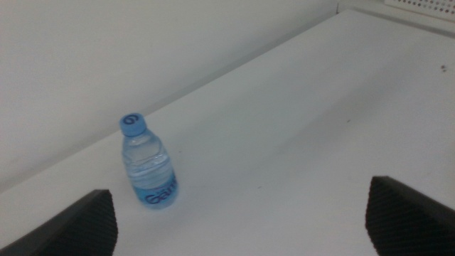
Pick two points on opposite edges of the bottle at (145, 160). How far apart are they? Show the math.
Real span ~ 5.9 cm
Opposite edges: (125, 168), (167, 153)
Apparent span = sqrt((167 - 125)**2 + (168 - 153)**2) = 45 px
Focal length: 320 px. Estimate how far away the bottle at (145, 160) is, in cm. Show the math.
Depth = focal length * real span / apparent span = 320 * 5.9 / 45 = 42.0 cm
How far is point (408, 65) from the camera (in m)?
0.712
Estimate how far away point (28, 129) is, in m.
0.575
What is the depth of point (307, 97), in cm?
66.0
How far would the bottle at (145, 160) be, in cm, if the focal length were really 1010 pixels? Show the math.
Depth = focal length * real span / apparent span = 1010 * 5.9 / 45 = 132.4 cm
